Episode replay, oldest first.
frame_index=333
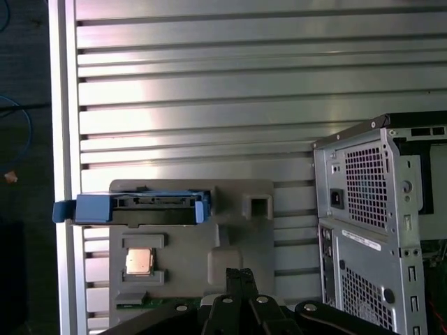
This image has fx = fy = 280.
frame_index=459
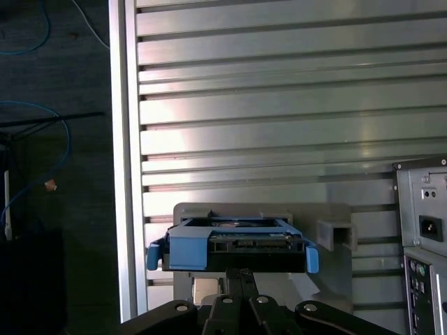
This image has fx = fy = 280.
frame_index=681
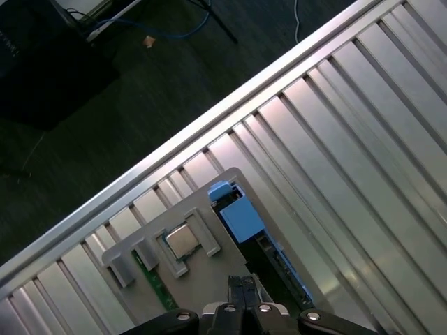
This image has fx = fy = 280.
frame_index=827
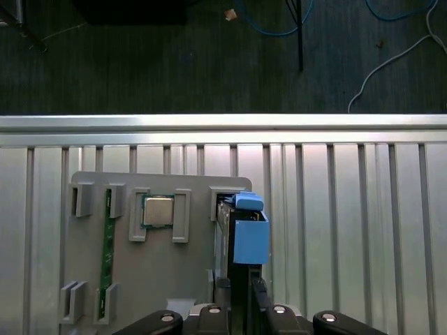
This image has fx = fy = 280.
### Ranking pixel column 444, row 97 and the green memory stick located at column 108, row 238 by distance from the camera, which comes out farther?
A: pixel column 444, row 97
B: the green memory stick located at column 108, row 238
A

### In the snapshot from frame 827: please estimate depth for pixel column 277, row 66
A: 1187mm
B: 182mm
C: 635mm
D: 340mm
A

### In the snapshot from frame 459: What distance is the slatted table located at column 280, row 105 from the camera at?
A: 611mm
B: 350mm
B

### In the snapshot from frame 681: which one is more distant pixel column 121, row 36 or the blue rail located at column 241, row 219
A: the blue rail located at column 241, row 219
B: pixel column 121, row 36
B

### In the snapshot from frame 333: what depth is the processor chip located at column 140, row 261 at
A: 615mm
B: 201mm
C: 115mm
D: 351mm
D

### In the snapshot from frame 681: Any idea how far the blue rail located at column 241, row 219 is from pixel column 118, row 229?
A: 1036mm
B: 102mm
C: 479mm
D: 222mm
D

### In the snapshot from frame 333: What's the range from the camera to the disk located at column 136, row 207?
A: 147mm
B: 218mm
B

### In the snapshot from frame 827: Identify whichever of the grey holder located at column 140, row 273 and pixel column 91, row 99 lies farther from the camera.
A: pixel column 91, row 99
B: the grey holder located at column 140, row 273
A

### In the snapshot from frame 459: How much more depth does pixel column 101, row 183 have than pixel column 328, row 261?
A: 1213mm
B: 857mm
B

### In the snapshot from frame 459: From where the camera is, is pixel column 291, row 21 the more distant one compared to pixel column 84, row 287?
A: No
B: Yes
A

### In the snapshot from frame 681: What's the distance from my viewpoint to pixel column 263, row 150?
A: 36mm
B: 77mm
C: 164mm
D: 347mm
D

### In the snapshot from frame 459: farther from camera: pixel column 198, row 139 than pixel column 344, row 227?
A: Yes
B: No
A

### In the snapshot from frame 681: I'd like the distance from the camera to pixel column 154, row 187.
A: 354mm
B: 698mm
A

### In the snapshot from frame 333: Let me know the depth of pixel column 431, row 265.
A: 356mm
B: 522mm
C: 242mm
A

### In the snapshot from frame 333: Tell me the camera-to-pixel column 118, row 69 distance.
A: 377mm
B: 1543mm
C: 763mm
A

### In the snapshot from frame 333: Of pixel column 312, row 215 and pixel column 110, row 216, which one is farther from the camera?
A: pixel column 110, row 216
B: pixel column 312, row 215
B

